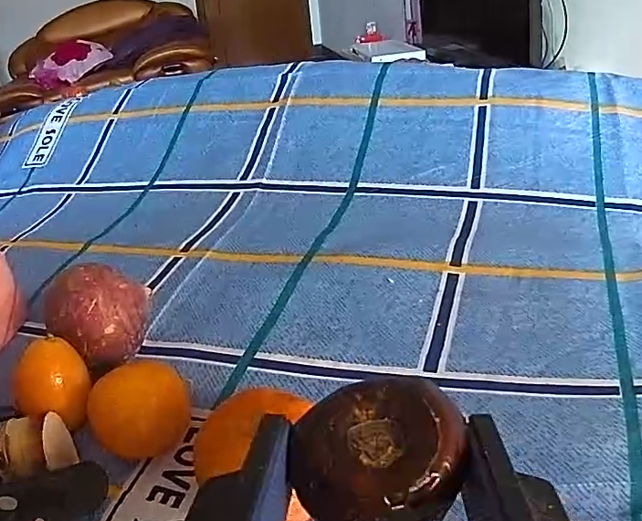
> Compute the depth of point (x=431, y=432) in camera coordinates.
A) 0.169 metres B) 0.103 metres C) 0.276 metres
B
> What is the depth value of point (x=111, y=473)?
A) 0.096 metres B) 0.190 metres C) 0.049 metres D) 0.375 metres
B
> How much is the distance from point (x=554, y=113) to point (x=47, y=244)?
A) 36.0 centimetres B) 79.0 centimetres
A
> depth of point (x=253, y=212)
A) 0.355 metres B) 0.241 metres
A
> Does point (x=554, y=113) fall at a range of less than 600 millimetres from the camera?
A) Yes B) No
A
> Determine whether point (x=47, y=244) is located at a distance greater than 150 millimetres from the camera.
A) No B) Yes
B
